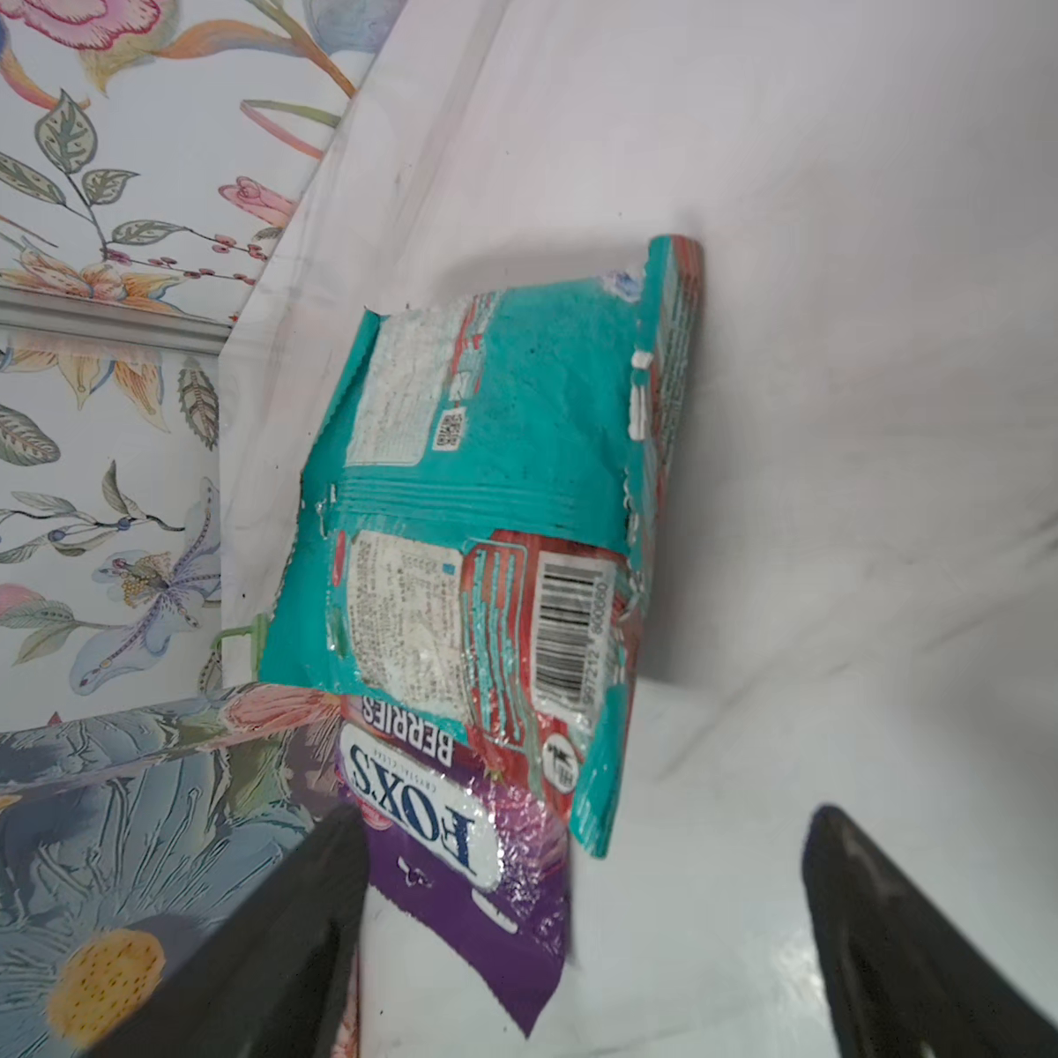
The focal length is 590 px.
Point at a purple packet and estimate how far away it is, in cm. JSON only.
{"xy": [464, 839], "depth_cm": 19.7}
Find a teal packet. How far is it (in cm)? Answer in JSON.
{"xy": [464, 597], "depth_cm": 14.7}
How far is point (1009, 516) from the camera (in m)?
0.099
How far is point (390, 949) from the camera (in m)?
0.296
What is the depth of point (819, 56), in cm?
12.6
